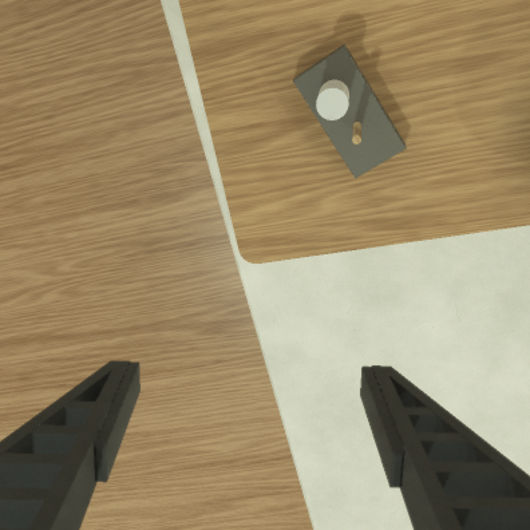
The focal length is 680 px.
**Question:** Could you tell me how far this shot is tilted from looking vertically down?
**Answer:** ~25 degrees

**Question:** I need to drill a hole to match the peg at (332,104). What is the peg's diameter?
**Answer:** ~1.8 centimetres

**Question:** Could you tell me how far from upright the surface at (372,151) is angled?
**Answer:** ~90 degrees

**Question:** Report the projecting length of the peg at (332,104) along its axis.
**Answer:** ~2.8 centimetres

